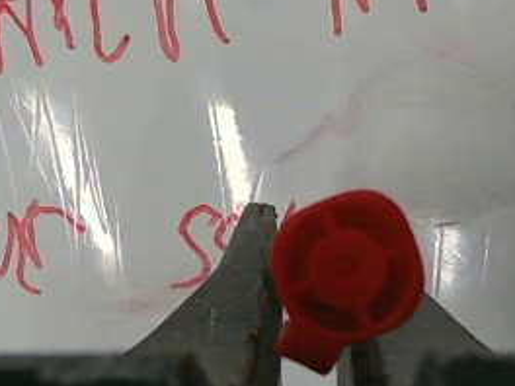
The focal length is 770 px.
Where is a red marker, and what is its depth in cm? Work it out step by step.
Pixel: (344, 268)
Edge pixels: (340, 193), (355, 345)
Apparent span = sqrt((355 - 340)^2 + (345 - 193)^2) = 153 px
Physical span: about 1.6 cm
Depth = focal length * physical span / apparent span = 770 * 1.6 / 153 = 8.1 cm
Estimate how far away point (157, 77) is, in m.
0.225
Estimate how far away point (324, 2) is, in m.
0.209
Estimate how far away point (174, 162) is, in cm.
22.8
